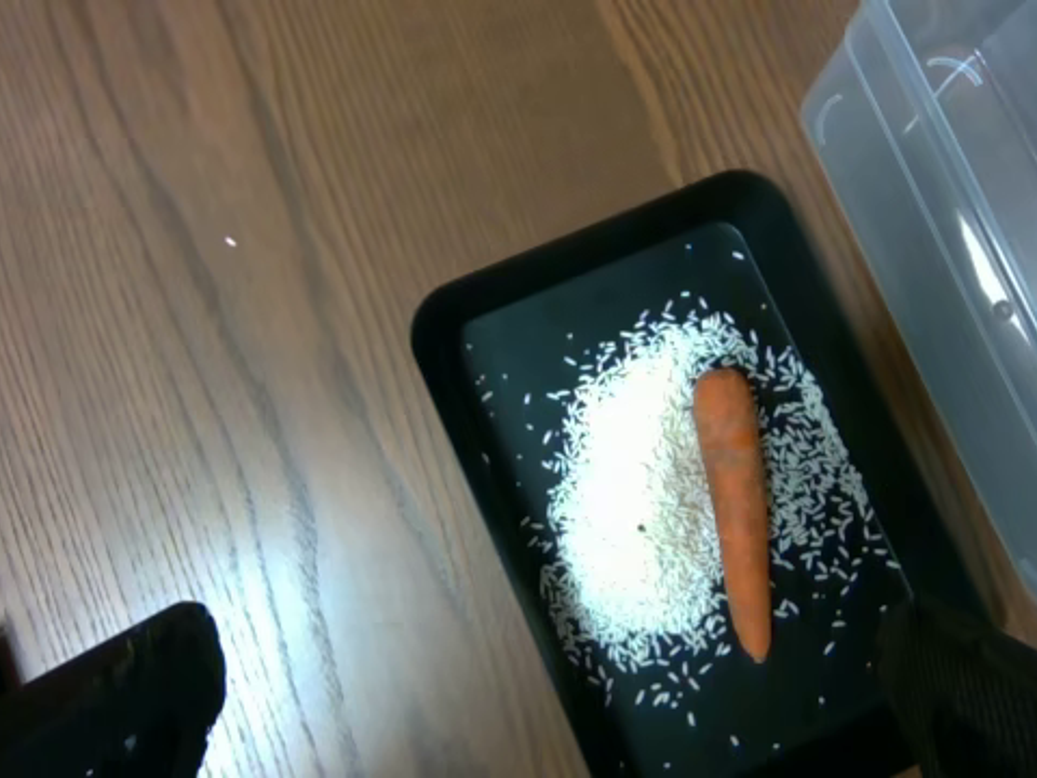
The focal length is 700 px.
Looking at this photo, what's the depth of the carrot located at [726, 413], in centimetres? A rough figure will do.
33 cm
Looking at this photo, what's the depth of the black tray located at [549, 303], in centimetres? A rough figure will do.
35 cm
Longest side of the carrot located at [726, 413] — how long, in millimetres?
139 mm
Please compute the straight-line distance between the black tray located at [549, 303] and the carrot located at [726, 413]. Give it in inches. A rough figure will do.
4 in
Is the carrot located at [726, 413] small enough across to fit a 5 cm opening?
Yes
